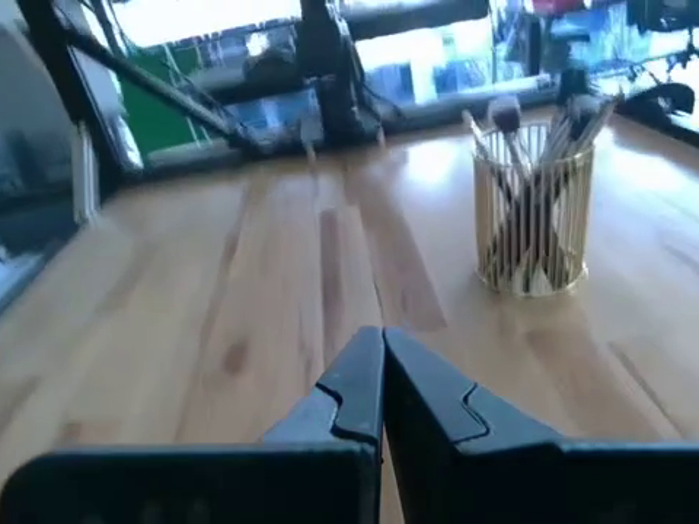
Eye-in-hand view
Query: How far back from the lens is point (166, 396)? Reply in plain English.
Result: Estimated at 312 millimeters.
Query: How far back from the lens is point (28, 261)? Reply in plain English.
Result: Estimated at 537 millimeters.
Query: How far back from the lens is point (656, 40)? Reply in plain English.
Result: Estimated at 3282 millimeters.
Query: How far back from the lens is point (271, 406)? Reply in plain English.
Result: Estimated at 289 millimeters.
Query: How far back from the lens is point (321, 41)? Reply in plain English.
Result: Estimated at 643 millimeters.
Query: How far back from the lens is point (679, 402)? Reply in plain English.
Result: Estimated at 244 millimeters.
